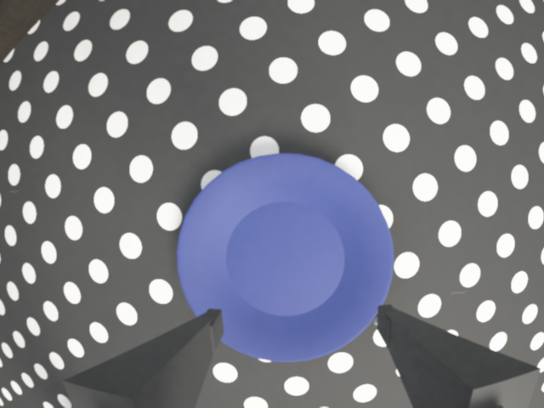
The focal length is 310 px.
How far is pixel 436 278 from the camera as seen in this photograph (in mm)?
280

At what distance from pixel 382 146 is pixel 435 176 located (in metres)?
0.06

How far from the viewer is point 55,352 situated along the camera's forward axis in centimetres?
31.9

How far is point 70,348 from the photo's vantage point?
316 mm

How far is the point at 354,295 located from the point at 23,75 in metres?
0.47

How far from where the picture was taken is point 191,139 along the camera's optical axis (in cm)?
28.5

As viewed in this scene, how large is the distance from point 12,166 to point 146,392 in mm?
388

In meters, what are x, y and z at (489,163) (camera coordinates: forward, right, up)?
(0.266, 0.223, 0.042)

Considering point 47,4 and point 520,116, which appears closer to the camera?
point 520,116

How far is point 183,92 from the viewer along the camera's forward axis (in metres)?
0.28

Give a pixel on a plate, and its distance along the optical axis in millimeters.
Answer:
[286,257], 283 millimeters

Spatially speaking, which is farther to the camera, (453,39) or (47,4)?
(47,4)

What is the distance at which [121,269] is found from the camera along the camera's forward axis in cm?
30.0

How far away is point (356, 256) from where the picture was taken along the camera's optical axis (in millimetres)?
275

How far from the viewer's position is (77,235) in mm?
301

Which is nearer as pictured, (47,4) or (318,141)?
(318,141)

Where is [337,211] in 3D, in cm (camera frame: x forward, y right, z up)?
(27.3, 5.7, -0.6)

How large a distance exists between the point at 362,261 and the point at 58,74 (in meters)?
0.39
